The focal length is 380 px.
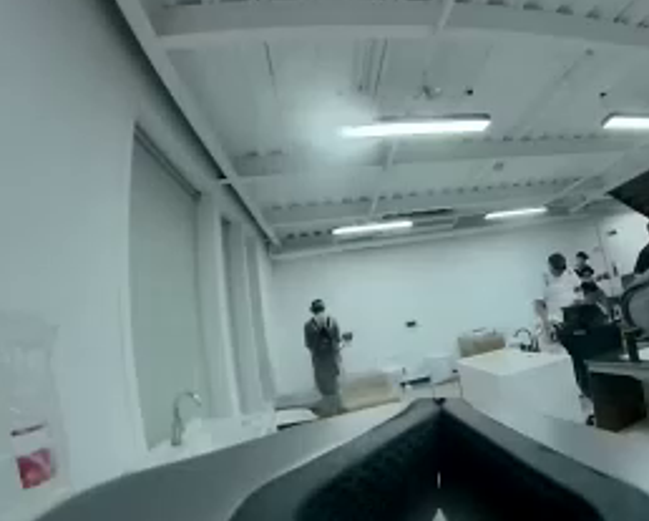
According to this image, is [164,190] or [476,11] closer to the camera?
[476,11]

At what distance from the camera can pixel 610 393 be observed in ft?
6.397

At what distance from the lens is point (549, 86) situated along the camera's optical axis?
8.568 ft

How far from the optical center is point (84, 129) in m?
1.482

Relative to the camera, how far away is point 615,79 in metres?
2.429

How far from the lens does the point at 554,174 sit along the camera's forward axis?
4.022 metres

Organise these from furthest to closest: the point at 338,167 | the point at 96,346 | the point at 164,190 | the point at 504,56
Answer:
1. the point at 338,167
2. the point at 164,190
3. the point at 504,56
4. the point at 96,346

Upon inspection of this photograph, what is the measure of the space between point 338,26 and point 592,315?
8.299 feet

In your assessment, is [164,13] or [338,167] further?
[338,167]

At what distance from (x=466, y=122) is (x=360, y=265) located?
2741 mm

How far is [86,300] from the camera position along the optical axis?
1.454 m

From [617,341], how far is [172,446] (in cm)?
278.1

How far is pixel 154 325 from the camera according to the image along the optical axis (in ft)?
7.981

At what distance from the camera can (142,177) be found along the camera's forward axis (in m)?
2.453

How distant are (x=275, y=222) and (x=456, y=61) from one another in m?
3.047

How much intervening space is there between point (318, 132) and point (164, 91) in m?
1.345

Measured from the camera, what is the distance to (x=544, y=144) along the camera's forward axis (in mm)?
3607

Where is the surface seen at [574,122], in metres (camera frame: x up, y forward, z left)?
(1.457, 3.240, -2.604)

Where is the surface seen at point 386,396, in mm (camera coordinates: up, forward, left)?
(-1490, 4053, -620)

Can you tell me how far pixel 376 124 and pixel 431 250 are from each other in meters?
2.643

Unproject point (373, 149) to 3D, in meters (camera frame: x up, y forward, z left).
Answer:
(1.108, 3.682, -0.463)

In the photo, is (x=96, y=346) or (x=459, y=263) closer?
(x=96, y=346)

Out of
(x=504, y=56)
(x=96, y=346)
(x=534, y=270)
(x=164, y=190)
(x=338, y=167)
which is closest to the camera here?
(x=96, y=346)
